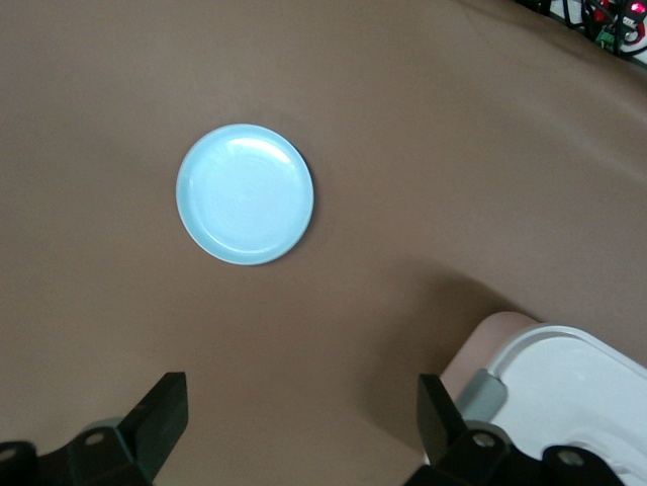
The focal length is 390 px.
**Question:** Depth of the spot at pixel column 167, row 340 from the viewer?
1. 107.3 cm
2. 57.6 cm
3. 199.8 cm
4. 372.0 cm
**Answer:** 2. 57.6 cm

**Question:** i need the depth for the spot at pixel column 519, row 159
1. 75.4 cm
2. 51.0 cm
**Answer:** 2. 51.0 cm

**Question:** If I'm looking through this camera, how far away is the spot at pixel column 127, row 241?
1. 86.1 cm
2. 132.2 cm
3. 56.0 cm
4. 203.2 cm
**Answer:** 3. 56.0 cm

